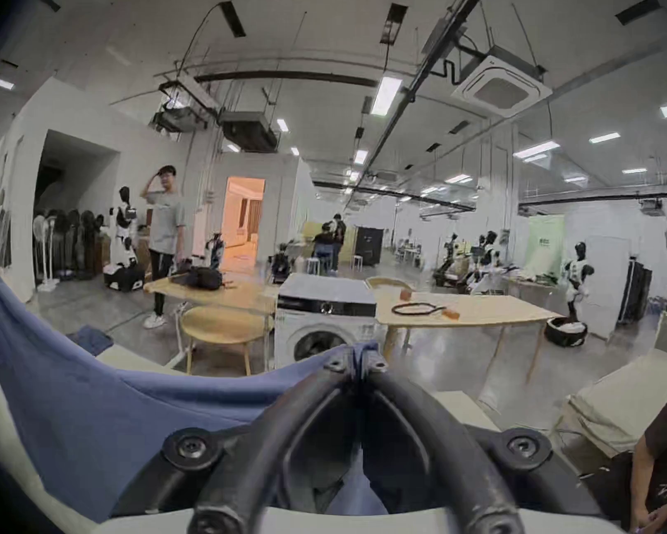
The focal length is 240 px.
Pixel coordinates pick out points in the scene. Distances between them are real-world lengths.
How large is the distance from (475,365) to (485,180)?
5589 mm

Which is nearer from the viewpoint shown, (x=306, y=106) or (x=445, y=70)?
(x=445, y=70)

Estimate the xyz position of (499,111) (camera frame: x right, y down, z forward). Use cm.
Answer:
(232.4, -220.3, 225.8)

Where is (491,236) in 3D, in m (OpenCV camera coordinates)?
(2.786, -0.500, 3.506)

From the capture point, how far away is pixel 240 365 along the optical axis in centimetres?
182.8

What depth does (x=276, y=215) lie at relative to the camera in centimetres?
607.4

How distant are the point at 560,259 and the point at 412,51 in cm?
509.7

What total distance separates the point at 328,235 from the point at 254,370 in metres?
4.48

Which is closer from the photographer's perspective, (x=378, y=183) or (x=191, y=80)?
(x=191, y=80)

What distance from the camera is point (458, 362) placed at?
2.23 metres

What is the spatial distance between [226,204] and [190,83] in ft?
12.12

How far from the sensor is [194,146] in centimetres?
495.8

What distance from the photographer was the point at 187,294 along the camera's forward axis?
1369mm

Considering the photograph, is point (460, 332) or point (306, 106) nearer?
point (460, 332)

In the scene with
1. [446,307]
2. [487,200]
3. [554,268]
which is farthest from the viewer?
[487,200]

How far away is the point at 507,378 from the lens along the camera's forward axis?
1.79m

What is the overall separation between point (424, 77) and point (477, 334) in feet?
12.89

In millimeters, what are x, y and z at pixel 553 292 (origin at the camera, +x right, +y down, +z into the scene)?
(3737, 524, 2810)

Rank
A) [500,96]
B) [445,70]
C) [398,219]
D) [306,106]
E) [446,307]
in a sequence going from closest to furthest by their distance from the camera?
1. [446,307]
2. [500,96]
3. [445,70]
4. [306,106]
5. [398,219]

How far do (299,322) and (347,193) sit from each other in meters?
7.66

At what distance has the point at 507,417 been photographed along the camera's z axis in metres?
1.27

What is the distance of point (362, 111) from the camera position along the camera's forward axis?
254.99 inches

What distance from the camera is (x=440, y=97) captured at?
15.541 ft
